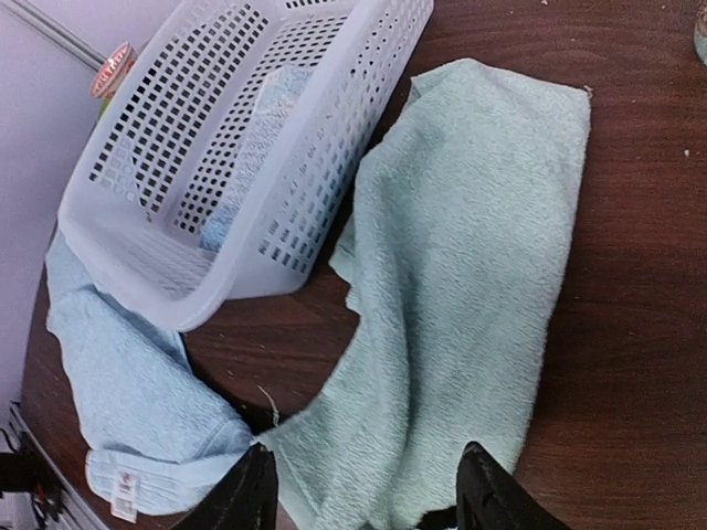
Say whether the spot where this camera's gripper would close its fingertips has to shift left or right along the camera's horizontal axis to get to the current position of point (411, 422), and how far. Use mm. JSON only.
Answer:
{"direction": "right", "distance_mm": 25}

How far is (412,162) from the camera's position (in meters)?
0.21

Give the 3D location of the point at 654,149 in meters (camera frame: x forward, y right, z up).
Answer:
(0.171, 0.180, 0.069)

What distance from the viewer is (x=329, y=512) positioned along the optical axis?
0.520 feet

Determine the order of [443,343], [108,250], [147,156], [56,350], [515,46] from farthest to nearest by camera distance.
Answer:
[56,350] → [147,156] → [515,46] → [108,250] → [443,343]

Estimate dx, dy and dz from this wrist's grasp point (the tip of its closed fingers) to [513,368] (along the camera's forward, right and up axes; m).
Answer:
(0.062, 0.067, 0.007)

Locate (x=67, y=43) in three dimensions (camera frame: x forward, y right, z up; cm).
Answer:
(52.1, -60.8, 45.8)

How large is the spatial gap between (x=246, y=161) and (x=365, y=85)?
0.284ft

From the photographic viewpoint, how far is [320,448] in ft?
0.63

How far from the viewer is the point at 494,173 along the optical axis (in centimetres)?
18.9

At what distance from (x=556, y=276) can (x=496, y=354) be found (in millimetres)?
46

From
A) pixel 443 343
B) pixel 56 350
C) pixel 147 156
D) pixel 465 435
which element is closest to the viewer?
pixel 465 435

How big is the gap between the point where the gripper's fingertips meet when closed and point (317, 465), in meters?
0.12

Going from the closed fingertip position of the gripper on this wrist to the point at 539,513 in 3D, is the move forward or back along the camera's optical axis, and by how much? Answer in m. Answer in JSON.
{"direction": "back", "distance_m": 0.036}

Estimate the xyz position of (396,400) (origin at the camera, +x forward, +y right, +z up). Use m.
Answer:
(0.168, 0.017, -0.065)

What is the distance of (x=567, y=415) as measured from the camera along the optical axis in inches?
6.24

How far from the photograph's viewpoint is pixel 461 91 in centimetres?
20.2

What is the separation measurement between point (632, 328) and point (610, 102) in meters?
0.14

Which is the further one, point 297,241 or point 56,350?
point 56,350

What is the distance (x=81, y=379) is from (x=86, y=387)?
1.9 centimetres

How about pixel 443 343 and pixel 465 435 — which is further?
pixel 443 343

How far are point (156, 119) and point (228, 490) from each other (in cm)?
34.4

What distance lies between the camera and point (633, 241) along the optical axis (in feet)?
0.55

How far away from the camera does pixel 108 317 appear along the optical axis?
1.000ft

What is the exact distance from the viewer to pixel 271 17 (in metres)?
0.36

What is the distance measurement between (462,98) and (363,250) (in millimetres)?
109

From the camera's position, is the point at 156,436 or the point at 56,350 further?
the point at 56,350
